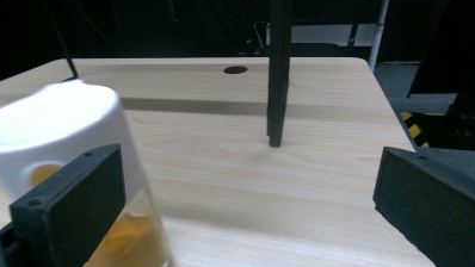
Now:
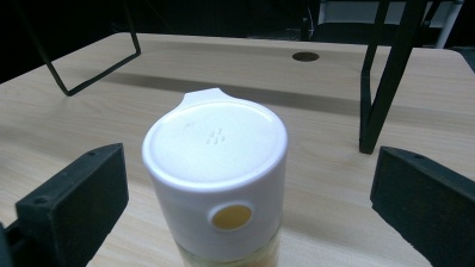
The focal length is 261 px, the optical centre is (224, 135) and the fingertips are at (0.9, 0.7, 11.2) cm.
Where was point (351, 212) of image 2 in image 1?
[262, 200]
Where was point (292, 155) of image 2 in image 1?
[208, 154]
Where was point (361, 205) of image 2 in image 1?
[273, 192]
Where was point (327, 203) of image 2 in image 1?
[236, 193]
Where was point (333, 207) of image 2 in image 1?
[242, 197]
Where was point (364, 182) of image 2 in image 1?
[272, 172]
